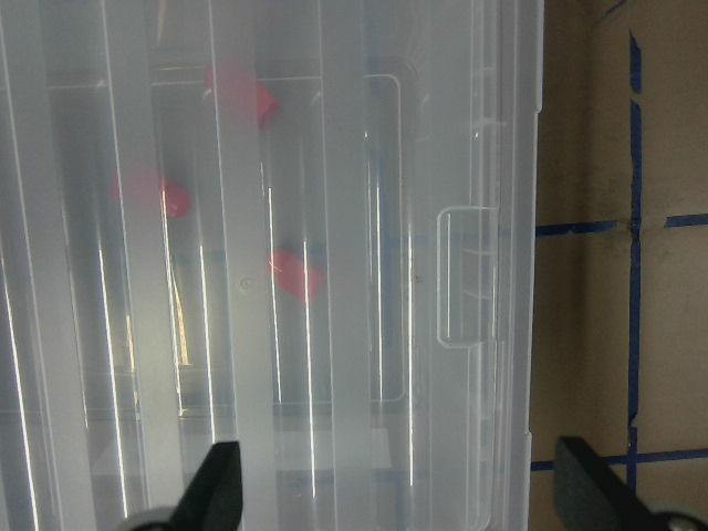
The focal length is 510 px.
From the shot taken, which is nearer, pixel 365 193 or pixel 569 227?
pixel 365 193

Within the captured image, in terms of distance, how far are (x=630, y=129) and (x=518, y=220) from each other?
0.801 ft

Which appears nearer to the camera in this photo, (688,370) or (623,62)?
(623,62)

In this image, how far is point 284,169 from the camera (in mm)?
323

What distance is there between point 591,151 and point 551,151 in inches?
1.45

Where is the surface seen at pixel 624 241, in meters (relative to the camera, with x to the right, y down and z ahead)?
(0.250, -0.019, 0.485)

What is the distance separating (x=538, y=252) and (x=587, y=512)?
0.387 metres

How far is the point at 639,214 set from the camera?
18.93 inches

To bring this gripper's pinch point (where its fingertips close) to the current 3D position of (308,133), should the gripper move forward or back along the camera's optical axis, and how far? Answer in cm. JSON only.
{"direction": "forward", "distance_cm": 16.0}

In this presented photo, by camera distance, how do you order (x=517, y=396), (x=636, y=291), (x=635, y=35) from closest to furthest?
(x=517, y=396) → (x=635, y=35) → (x=636, y=291)

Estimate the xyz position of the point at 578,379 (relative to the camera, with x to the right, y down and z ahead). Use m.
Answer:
(0.215, 0.117, 0.505)

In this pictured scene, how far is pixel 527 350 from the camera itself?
31.3 centimetres

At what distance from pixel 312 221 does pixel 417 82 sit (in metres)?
0.110

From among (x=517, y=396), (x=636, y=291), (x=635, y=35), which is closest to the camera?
(x=517, y=396)

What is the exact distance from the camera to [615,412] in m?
0.510

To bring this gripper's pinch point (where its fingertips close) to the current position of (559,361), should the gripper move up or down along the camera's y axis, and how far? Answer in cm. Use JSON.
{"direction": "down", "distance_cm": 3.7}

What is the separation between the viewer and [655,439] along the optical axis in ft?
1.689

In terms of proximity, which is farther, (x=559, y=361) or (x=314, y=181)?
(x=559, y=361)

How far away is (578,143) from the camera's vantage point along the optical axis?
471mm

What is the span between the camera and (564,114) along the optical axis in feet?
1.534

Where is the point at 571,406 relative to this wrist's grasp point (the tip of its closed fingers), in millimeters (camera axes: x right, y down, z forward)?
(199, 84, 349)

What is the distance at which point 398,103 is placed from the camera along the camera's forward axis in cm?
32.3

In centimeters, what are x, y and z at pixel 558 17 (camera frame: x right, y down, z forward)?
(17.6, -21.9, 45.5)

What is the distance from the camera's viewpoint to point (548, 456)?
0.517 m

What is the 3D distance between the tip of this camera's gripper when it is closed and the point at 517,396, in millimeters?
187

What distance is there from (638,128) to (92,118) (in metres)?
0.452

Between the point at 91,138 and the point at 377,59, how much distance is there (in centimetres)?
18.9
